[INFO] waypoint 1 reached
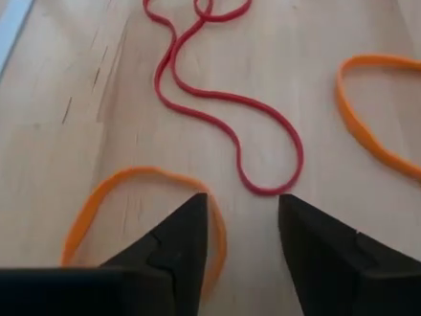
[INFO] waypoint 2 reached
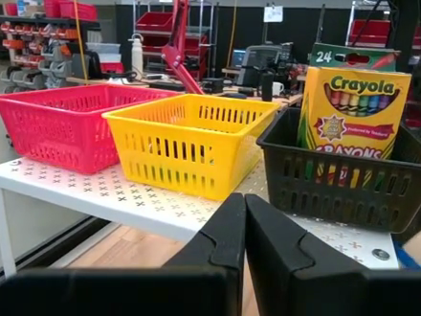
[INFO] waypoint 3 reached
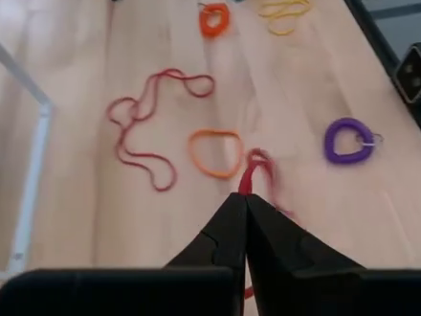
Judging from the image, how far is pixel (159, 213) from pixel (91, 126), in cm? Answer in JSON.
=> {"answer_cm": 14.4}
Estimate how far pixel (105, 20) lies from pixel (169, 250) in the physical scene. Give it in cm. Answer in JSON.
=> {"answer_cm": 36.3}
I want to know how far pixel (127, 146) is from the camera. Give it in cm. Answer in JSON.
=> {"answer_cm": 34.1}
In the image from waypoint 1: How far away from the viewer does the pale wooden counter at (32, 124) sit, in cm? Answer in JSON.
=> {"answer_cm": 14.5}
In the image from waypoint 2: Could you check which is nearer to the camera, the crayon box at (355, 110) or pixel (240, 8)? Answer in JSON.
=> {"answer": "crayon box at (355, 110)"}
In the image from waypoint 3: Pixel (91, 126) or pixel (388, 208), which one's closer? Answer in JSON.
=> {"answer": "pixel (388, 208)"}
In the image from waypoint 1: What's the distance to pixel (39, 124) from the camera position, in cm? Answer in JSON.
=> {"answer_cm": 14.4}
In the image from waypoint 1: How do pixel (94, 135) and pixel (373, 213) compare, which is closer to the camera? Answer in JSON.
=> {"answer": "pixel (373, 213)"}
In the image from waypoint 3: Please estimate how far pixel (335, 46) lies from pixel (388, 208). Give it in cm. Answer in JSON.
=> {"answer_cm": 21.0}
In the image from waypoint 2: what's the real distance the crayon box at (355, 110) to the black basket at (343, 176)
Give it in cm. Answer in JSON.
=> {"answer_cm": 7.3}
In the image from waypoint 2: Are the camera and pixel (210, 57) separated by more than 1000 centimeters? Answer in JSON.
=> {"answer": false}
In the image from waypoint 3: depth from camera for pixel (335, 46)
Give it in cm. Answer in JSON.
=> {"answer_cm": 37.3}
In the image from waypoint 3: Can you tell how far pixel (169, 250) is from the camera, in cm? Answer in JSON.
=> {"answer_cm": 27.7}
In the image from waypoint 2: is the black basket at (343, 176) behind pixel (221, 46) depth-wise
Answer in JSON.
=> {"answer": false}
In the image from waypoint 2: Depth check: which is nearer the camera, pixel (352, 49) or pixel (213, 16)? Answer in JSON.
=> {"answer": "pixel (352, 49)"}
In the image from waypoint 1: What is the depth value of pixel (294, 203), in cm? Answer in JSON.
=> {"answer_cm": 9.4}
